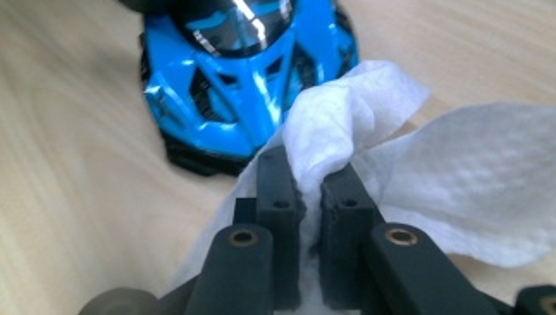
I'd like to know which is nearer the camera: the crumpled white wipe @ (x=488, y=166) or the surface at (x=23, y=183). The crumpled white wipe @ (x=488, y=166)
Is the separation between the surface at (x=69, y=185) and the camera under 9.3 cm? Nope
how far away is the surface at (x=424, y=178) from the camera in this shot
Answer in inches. 3.7 in
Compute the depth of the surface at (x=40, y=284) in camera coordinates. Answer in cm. 11.4 cm
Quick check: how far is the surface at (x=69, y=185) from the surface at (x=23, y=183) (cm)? 1.9 cm
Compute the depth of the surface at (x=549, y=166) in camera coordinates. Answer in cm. 9.1 cm
